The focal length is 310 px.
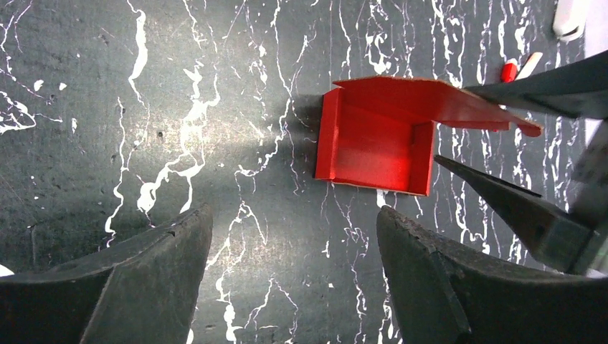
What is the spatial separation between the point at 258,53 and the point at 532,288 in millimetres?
249

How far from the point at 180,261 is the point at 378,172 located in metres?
0.25

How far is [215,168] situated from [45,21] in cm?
13.8

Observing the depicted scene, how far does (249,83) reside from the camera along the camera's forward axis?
0.25m

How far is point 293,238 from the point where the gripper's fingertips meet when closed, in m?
0.13

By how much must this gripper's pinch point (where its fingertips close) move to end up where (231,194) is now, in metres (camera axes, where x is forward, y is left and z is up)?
(0.095, 0.050, 0.002)

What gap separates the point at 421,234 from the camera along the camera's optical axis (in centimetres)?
10.5

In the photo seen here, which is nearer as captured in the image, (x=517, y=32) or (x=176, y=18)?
(x=176, y=18)

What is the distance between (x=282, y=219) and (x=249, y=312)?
0.262ft

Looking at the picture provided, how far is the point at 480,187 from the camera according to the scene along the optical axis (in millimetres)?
187

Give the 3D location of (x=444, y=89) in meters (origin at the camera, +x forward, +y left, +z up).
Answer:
(0.193, -0.091, 0.054)

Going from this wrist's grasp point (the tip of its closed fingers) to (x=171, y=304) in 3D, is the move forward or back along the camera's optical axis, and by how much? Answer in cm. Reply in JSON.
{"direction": "back", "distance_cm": 4.8}

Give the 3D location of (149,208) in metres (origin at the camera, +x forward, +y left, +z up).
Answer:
(0.216, 0.104, -0.023)

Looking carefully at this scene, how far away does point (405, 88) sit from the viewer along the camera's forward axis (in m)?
0.21

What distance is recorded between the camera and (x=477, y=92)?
0.666 feet

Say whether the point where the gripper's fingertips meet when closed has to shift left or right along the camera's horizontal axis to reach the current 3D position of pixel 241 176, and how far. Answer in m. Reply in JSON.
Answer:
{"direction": "left", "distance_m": 0.043}

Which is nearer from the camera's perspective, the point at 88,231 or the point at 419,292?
the point at 419,292

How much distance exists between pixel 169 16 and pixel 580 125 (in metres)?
0.71

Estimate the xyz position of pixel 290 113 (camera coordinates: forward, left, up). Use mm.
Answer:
(272, 7, 54)

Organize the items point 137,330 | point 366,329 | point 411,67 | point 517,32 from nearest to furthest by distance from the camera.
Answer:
point 137,330 → point 366,329 → point 411,67 → point 517,32

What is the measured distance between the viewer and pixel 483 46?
0.42 meters

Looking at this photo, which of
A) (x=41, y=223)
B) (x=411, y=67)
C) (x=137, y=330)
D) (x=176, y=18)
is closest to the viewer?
(x=137, y=330)

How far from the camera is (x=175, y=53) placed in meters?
0.23

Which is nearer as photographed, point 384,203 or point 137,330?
point 137,330

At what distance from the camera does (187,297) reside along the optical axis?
0.380ft

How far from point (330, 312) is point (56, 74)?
0.922ft

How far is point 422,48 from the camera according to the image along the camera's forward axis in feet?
1.17
